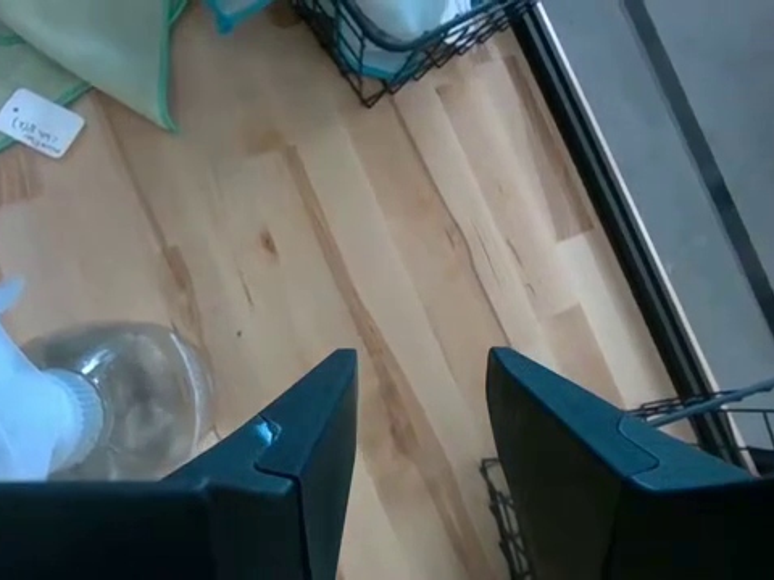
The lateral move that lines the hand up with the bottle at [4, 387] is ten centimetres to the left.
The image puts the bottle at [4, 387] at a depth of thirteen centimetres.
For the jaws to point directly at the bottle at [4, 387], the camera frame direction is down.
